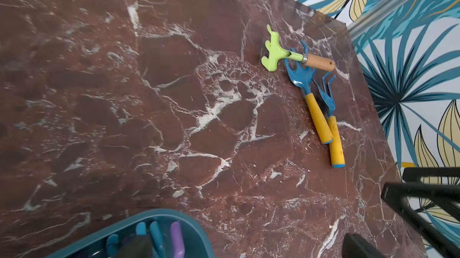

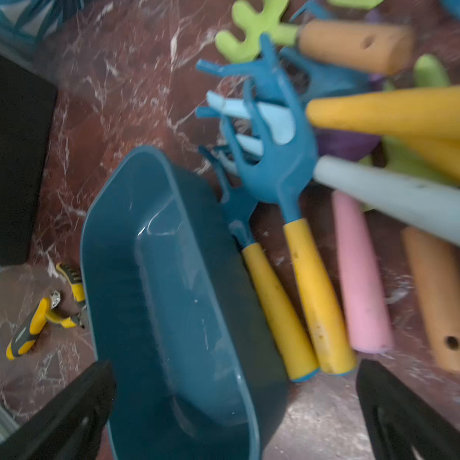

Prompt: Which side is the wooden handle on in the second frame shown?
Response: Right.

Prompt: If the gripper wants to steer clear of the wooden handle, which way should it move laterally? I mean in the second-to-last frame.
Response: Left.

